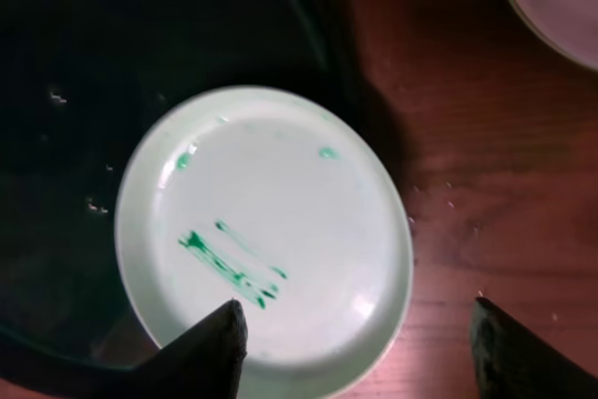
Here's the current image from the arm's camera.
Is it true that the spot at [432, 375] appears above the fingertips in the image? no
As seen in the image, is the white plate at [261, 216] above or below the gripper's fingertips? above
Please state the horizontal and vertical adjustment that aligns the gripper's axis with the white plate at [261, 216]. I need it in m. 0.05 to the left, 0.03 down
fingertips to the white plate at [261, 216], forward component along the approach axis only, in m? 0.12
